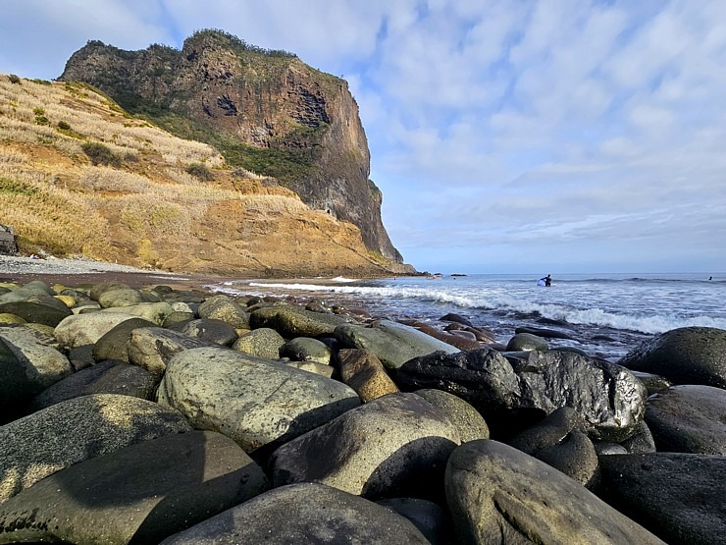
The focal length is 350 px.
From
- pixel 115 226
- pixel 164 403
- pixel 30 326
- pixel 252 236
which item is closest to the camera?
pixel 164 403

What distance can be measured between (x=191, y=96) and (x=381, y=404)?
77819mm

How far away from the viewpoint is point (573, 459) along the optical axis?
2066mm

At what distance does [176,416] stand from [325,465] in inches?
46.1

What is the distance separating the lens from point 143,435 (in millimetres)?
2146

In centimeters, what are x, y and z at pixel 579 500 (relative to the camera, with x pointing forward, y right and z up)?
(149, 93, -98)

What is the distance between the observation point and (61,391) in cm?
289

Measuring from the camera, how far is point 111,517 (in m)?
1.51

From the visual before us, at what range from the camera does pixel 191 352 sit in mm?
2961

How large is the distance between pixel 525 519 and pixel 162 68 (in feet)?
294

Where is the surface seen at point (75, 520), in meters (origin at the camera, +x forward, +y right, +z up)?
(1.50, -1.24, -1.07)

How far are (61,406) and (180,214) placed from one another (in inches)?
1162

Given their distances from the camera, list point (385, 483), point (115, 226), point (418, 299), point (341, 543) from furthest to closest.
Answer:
point (115, 226)
point (418, 299)
point (385, 483)
point (341, 543)

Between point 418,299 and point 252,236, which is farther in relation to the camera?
point 252,236

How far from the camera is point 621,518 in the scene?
1546 millimetres

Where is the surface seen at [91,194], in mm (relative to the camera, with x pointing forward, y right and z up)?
(25516, -19971, 5706)

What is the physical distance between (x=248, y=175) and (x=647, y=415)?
3867cm

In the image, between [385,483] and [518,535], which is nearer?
[518,535]

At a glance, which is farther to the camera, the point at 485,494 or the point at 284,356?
the point at 284,356

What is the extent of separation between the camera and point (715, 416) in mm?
3078

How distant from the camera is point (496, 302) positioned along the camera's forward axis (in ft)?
45.6

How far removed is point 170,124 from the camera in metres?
56.0

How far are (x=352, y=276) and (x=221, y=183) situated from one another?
53.2 feet
